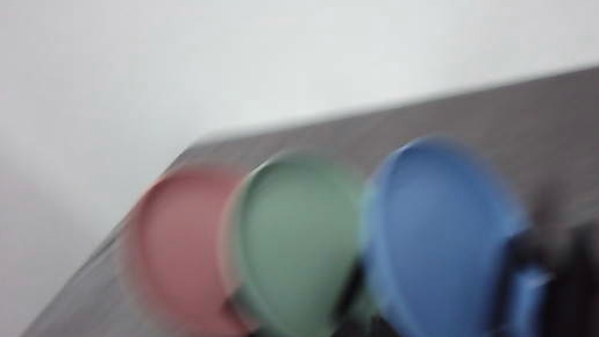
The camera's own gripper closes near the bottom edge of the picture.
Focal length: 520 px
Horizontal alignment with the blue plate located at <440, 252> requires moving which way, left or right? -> right
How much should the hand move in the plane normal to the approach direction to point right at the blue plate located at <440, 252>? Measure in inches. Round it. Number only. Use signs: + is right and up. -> [3, -5]
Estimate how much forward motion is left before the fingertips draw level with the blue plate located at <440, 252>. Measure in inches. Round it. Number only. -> 12
